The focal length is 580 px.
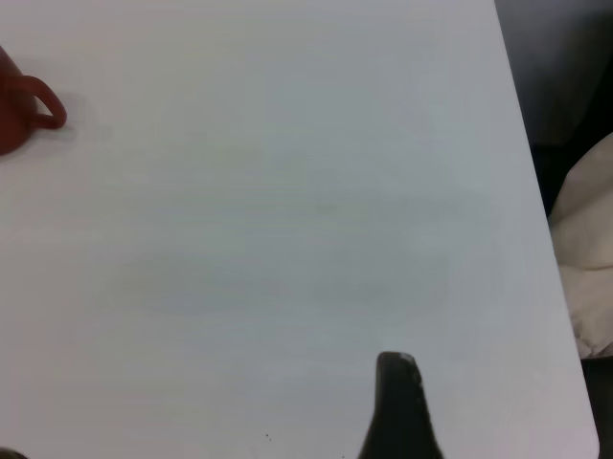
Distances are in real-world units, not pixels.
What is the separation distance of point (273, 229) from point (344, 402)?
0.158m

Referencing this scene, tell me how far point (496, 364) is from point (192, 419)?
233mm

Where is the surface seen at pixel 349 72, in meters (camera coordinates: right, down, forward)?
(0.049, -0.167, 0.600)

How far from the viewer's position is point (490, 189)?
53.1 cm

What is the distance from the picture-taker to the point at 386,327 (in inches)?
18.25

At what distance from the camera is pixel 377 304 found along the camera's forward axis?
0.473 meters

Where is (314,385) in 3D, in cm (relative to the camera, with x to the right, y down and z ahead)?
(1.0, 11.4, 43.9)

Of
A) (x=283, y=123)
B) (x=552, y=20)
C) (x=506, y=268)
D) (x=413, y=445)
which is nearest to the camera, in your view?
(x=413, y=445)

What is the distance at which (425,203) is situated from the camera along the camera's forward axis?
0.523 meters

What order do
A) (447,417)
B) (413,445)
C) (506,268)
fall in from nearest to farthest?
(413,445), (447,417), (506,268)

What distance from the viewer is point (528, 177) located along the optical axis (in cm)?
54.0

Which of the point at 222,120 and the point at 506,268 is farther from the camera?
the point at 222,120

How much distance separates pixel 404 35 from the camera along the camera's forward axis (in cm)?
62.8

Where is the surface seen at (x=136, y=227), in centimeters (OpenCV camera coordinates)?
(-14.2, -0.6, 50.3)

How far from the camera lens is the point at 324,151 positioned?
21.60 inches

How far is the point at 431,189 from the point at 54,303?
0.335m

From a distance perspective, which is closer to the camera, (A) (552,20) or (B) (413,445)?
(B) (413,445)

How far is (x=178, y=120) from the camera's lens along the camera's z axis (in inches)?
22.19

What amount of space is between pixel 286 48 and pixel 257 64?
0.039 metres

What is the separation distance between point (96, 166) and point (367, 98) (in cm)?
26.8

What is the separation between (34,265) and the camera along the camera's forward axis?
0.483 metres

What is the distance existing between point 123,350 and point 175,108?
0.804ft

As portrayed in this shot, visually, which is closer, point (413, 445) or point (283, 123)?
point (413, 445)
